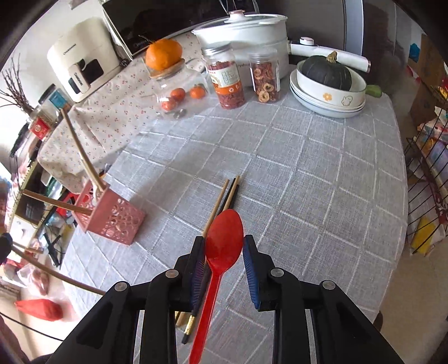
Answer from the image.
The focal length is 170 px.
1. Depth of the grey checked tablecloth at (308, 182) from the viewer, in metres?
Depth: 0.231 m.
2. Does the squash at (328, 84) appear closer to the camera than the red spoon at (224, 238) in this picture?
No
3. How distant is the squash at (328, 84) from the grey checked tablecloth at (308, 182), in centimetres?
Just about 18.2 cm.
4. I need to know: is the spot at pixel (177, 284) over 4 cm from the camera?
Yes
